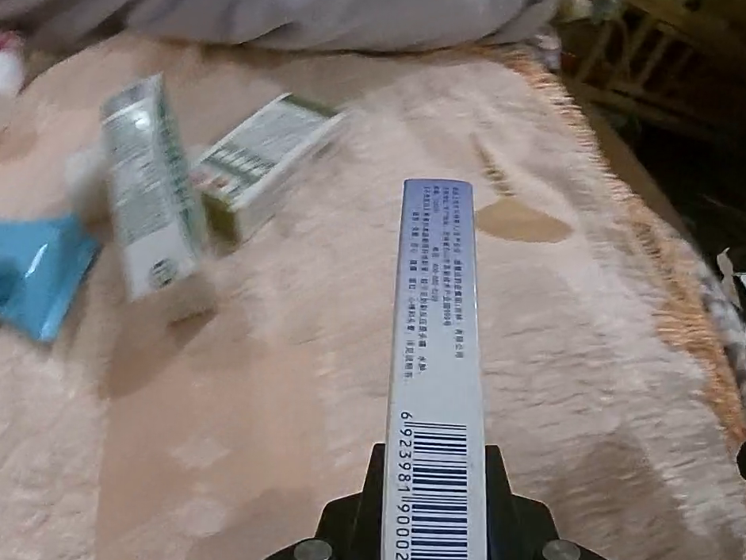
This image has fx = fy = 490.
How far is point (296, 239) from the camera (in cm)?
25.9
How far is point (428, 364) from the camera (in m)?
0.10
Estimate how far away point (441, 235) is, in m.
0.11
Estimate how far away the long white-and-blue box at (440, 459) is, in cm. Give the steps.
Real span ≈ 1.9 cm
Endpoints: (384, 459), (483, 459)
Span in the image = 483 − 384 = 99 px
Distance = focal length × real span / span in the image = 490 × 1.9 / 99 = 9.4 cm
